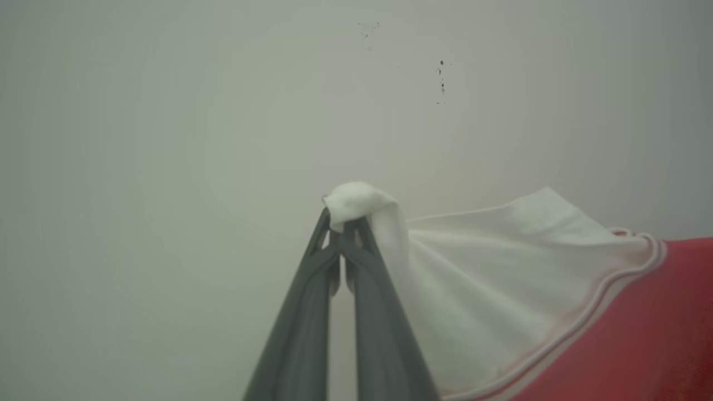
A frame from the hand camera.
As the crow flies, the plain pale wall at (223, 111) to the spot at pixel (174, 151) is 81 mm.
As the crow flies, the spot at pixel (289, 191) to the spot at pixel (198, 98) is 172 mm.
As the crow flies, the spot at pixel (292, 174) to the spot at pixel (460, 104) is 287 mm.
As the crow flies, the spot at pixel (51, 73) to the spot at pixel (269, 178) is 317 mm.
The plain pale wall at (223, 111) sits 366 mm from the camera.
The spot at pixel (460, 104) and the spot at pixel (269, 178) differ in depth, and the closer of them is the spot at pixel (269, 178).
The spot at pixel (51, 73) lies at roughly 337 mm from the camera.
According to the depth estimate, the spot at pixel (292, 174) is 377 mm from the camera.
